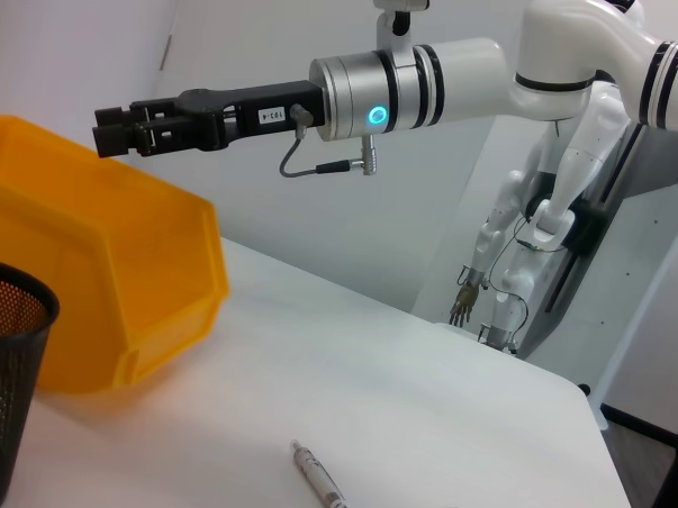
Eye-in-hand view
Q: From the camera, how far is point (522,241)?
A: 1866 mm
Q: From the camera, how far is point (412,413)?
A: 583 mm
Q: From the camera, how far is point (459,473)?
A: 518 mm
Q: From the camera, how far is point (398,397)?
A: 601 mm
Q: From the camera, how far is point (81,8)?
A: 642 mm
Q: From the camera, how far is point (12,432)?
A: 315 mm
